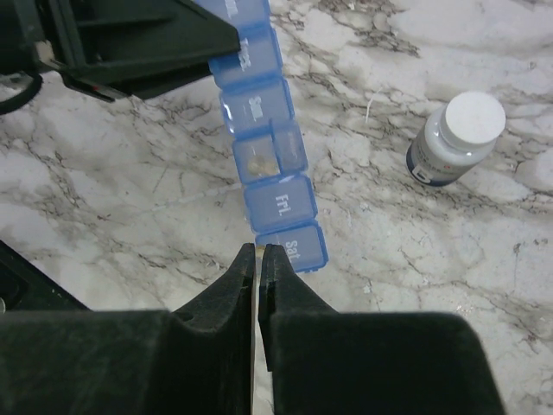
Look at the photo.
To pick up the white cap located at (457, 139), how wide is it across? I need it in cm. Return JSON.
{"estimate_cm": 4.1}
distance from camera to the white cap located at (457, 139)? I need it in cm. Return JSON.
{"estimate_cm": 22.6}
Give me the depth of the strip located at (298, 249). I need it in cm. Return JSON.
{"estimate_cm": 19.7}
